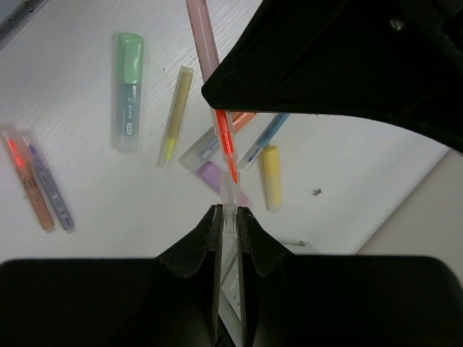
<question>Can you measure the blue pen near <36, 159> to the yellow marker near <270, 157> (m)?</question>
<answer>roughly 0.27 m</answer>
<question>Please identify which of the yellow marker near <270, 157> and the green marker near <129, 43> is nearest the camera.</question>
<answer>the green marker</answer>
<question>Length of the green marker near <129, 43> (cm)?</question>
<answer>roughly 12 cm</answer>
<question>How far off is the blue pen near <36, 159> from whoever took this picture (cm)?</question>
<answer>roughly 27 cm</answer>
